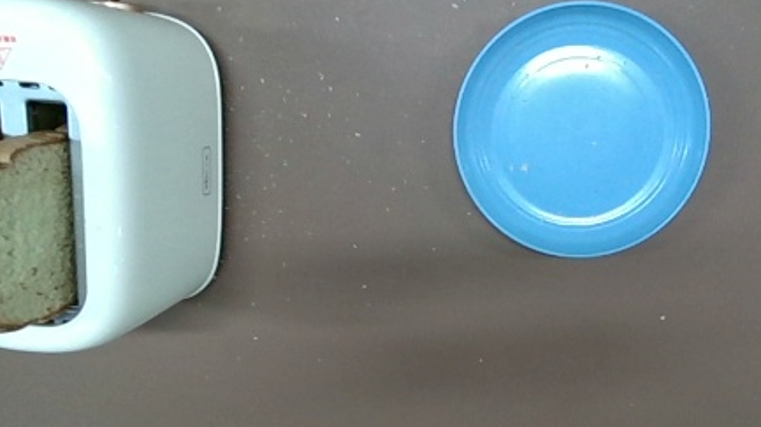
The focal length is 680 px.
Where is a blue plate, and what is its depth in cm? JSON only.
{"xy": [584, 113], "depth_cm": 54.3}
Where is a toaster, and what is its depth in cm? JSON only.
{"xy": [115, 72], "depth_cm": 40.6}
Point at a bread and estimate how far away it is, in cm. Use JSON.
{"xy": [2, 231], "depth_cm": 36.5}
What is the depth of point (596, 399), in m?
0.60
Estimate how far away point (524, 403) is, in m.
0.60
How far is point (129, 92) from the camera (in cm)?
41.5
